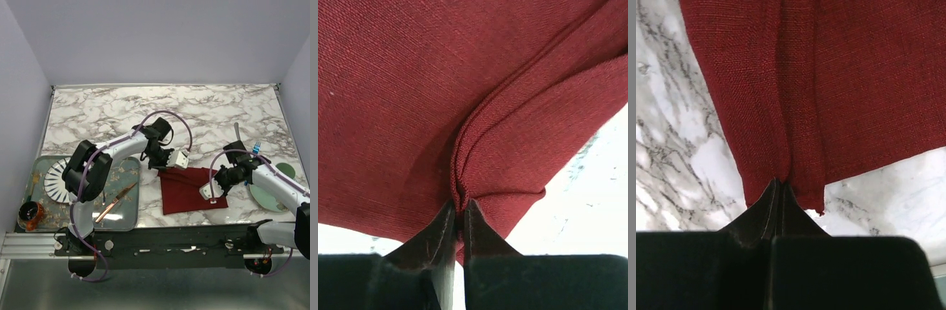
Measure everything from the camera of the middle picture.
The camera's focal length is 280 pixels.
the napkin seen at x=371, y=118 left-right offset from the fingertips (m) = left 0.043
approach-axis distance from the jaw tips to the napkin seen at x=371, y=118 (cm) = 2.6
